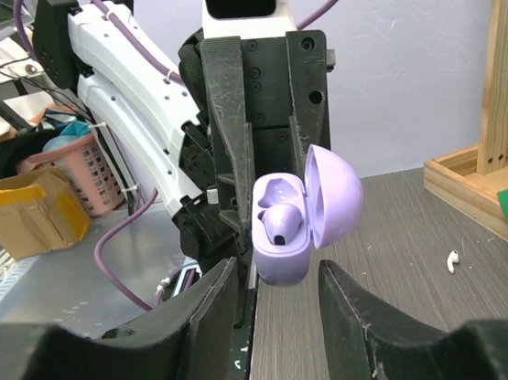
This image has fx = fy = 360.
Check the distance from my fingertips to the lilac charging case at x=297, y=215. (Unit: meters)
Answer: 0.034 meters
